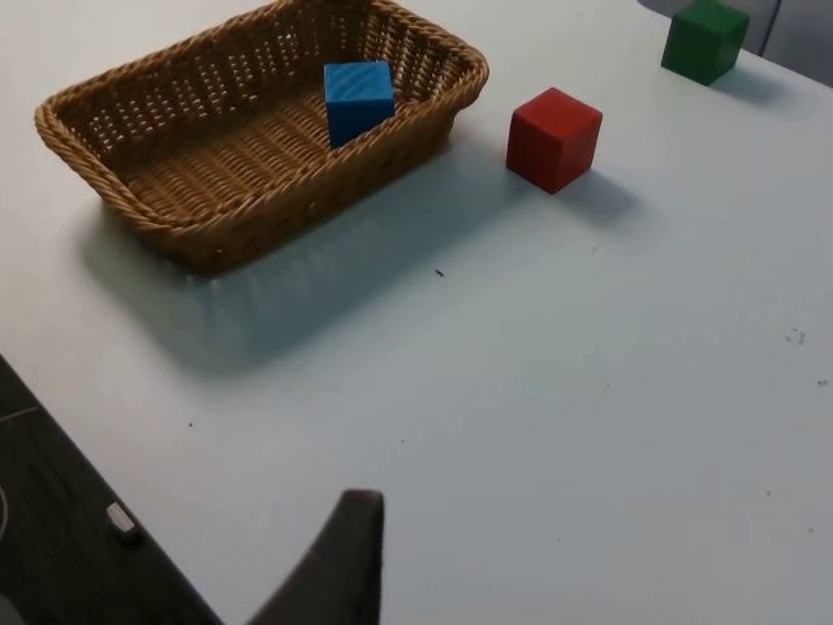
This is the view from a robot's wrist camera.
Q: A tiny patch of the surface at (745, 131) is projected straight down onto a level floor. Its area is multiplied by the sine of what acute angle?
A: 90 deg
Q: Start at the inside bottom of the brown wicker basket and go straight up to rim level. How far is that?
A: 5.9 centimetres
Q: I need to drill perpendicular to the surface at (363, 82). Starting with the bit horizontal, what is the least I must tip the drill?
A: 88 deg
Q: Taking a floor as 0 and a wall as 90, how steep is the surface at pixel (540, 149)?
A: 89 deg
